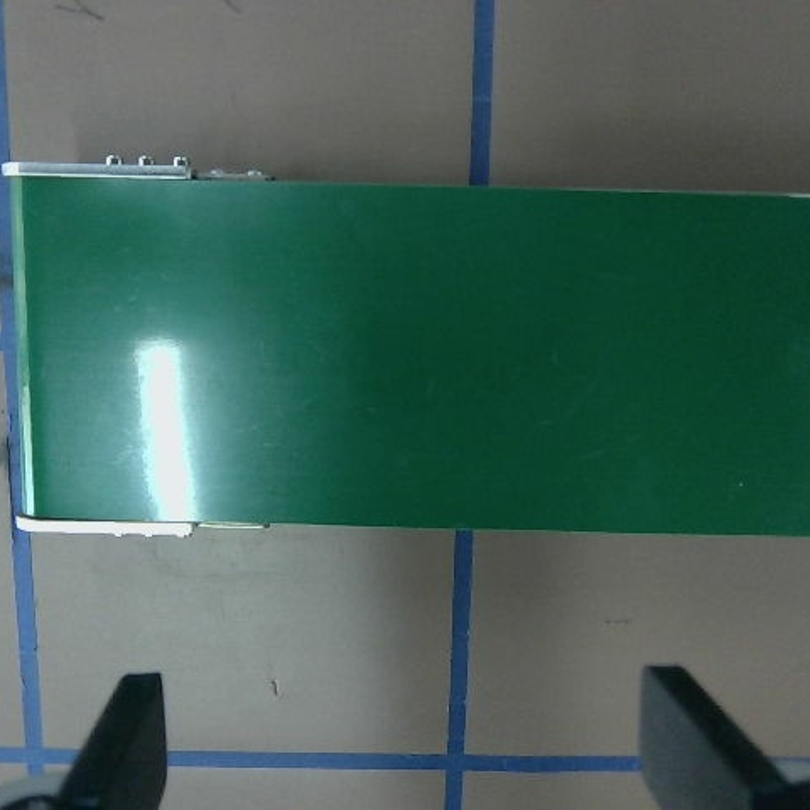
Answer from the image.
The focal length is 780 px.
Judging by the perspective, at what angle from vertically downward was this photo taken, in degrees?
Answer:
10
